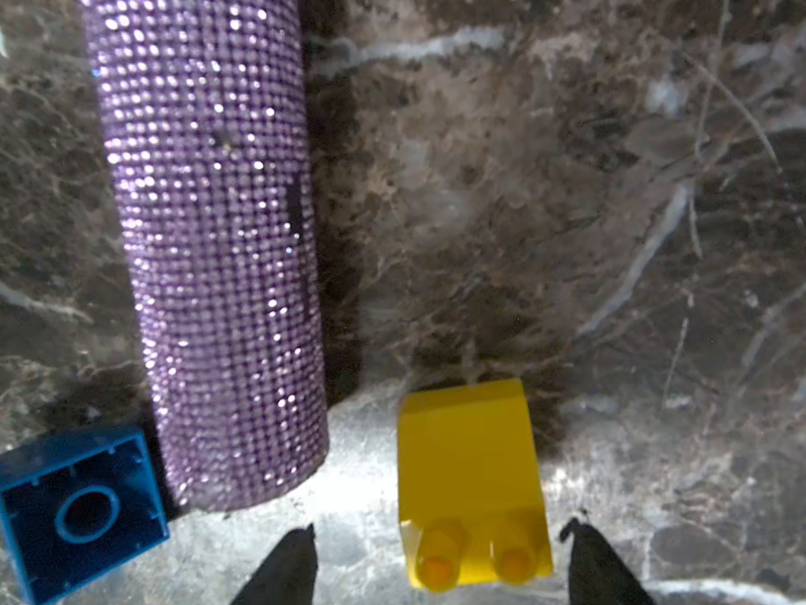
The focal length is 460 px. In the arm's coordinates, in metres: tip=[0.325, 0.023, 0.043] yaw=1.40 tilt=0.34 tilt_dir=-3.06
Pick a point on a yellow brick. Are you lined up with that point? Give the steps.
Yellow brick: at (465, 463)
Spot straight below the gripper: (436, 550)
Error right in the image ≈ 0.006 m
Error up in the image ≈ 0.012 m
Image right, in the arm's axes = (cos(yaw), sin(yaw)) = (cos(1.40), sin(1.40)) = (0.170, 0.985)
Image up, in the arm's axes = (-sin(yaw), cos(yaw)) = (-0.985, 0.170)
Move = error right × image right + error up × image up = 0.006 × (0.170, 0.985) + 0.012 × (-0.985, 0.170) = (-0.011, 0.008) m
New position = tip + move = (0.325, 0.023) + (-0.011, 0.008) = (0.314, 0.031) m
Distance to move = √((-0.011)² + 0.008²) = 0.014 m
Lined up (within 0.02 m)? 0.014 < 0.02, so yes
